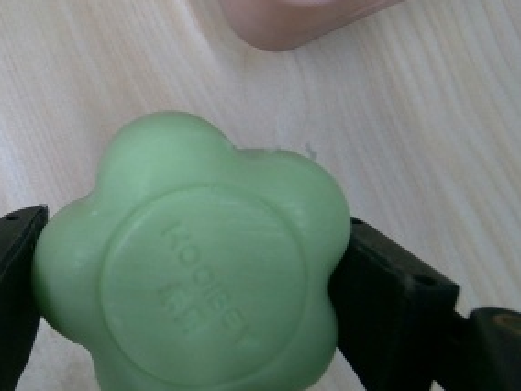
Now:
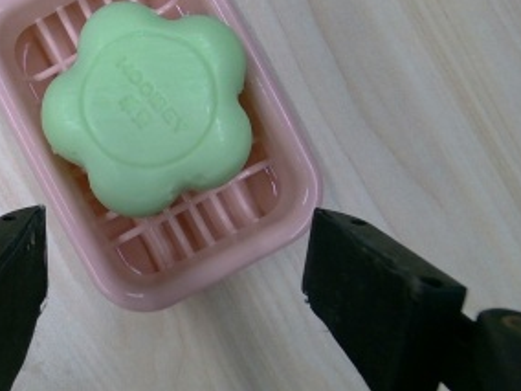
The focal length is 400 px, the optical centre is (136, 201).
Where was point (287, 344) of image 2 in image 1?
[419, 117]
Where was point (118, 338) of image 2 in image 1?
[238, 97]
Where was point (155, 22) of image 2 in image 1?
moved
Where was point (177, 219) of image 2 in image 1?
out of view
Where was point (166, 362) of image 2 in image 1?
[287, 127]
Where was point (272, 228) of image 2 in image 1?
out of view
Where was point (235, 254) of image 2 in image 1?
out of view
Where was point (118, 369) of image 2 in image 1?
[235, 131]
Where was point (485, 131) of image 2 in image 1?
out of view
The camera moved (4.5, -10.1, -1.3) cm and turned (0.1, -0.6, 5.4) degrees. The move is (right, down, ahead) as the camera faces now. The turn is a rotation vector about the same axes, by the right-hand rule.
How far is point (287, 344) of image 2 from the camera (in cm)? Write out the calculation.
In image 1: (419, 117)
Lens distortion: small
Without the rotation = (419, 117) rotated by (-0.1, 0.6, -5.4) degrees = (416, 90)
Shift in y = 90 - 344 = -254 px
Pixels from centre = 90 - 201 = -111 px
Depth = (focal length * move down - pixels from centre * move ahead) / shift = (400 * (-10.1) - (-111) * (-1.3)) / (-254) = (-4040 - 144.3) / (-254) = -4184.3 / (-254) = 16.5 cm
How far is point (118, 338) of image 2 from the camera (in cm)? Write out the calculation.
In image 1: (238, 97)
Lens distortion: small
Without the rotation = (238, 97) rotated by (-0.1, 0.6, -5.4) degrees = (232, 88)
Shift in y = 88 - 338 = -250 px
Pixels from centre = 88 - 201 = -113 px
Depth = (focal length * move down - pixels from centre * move ahead) / shift = (400 * (-10.1) - (-113) * (-1.3)) / (-250) = (-4040 - 146.9) / (-250) = -4186.9 / (-250) = 16.7 cm
